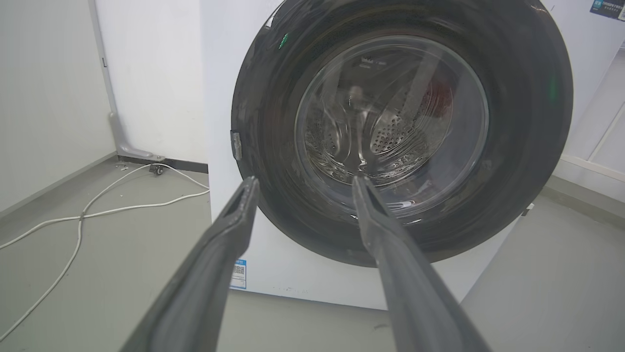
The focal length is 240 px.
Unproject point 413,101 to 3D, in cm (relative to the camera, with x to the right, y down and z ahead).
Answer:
(17.8, -11.7, 41.9)

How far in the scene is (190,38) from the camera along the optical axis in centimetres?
89.6

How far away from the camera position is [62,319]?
54.6 centimetres

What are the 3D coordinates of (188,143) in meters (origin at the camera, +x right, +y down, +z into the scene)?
(-0.594, -0.118, 1.151)

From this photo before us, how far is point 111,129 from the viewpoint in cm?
108.8

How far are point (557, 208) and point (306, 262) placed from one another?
1.45 meters

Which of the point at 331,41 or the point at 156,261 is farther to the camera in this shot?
the point at 156,261

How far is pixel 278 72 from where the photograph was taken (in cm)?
35.4

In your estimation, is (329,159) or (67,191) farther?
(67,191)

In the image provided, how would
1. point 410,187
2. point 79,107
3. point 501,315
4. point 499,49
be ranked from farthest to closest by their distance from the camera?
point 79,107, point 501,315, point 410,187, point 499,49

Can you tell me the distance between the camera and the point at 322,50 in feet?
1.14

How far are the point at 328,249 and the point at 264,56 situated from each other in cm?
37.4

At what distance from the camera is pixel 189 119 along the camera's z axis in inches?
42.44

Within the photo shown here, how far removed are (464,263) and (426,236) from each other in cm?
18.4

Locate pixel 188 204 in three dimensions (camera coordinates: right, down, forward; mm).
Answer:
(-516, 152, 1003)

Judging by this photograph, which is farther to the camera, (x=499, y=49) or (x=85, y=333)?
(x=85, y=333)

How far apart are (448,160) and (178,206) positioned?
984mm

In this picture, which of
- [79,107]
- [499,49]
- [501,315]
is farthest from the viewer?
[79,107]

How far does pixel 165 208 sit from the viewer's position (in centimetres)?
96.5

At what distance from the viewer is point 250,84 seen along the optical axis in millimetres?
359

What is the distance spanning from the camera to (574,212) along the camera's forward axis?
1172mm

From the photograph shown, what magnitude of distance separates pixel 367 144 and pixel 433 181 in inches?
5.66

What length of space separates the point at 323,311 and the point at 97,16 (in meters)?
1.33
